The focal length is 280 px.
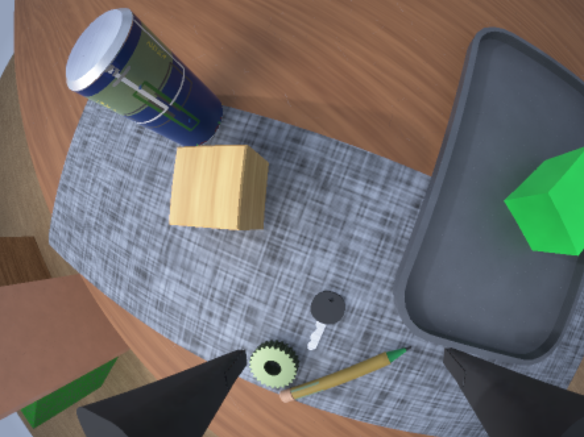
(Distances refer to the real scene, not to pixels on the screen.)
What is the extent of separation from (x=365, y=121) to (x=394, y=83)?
45 millimetres

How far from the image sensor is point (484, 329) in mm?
177

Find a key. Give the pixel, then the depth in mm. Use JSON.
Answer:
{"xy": [324, 313], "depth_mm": 203}

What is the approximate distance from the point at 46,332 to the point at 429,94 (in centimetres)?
148.8

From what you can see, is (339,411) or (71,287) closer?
(339,411)

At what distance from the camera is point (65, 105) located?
0.285m

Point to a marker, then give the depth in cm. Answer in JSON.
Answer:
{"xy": [342, 375], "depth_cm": 19.2}

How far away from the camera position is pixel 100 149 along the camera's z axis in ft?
0.853

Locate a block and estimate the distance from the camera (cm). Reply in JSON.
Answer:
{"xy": [219, 187], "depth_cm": 17.0}

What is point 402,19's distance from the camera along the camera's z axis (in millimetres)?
203

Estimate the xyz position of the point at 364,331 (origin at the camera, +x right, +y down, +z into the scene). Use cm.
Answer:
(5.5, 8.9, 20.0)

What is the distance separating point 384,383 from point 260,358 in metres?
0.105

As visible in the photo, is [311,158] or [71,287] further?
[71,287]

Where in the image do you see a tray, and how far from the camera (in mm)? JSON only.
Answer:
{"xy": [472, 220], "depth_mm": 184}

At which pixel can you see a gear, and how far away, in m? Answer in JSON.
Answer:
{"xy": [272, 371], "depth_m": 0.205}

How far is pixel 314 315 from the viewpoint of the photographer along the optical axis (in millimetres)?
205

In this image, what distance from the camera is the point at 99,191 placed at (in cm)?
25.7

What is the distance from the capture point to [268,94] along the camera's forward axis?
0.732ft

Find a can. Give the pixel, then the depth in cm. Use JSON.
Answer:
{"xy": [141, 79], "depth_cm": 12.7}

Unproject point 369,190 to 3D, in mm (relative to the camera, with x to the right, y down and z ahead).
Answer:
(58, -22, 204)

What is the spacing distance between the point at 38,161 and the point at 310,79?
16.03 inches

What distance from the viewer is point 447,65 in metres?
0.194
